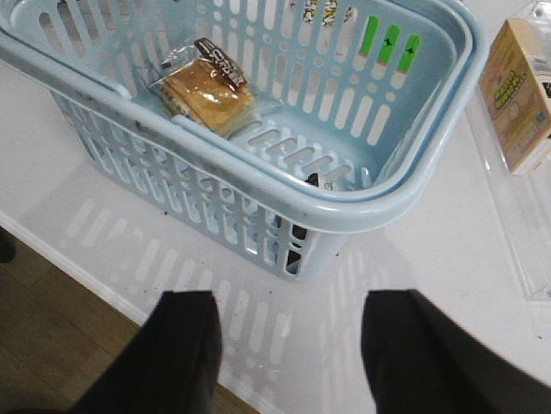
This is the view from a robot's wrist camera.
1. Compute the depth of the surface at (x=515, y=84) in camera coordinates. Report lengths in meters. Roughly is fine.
Maybe 0.49 m.
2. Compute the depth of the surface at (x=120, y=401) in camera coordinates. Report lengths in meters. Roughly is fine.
Maybe 0.08 m.
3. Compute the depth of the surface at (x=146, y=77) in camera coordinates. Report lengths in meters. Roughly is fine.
Maybe 0.48 m.
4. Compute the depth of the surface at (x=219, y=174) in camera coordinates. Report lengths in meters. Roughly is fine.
Maybe 0.26 m.
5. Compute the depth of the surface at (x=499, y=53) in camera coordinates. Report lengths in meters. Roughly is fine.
Maybe 0.52 m.
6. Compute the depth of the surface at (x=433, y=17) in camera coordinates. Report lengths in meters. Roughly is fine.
Maybe 0.35 m.
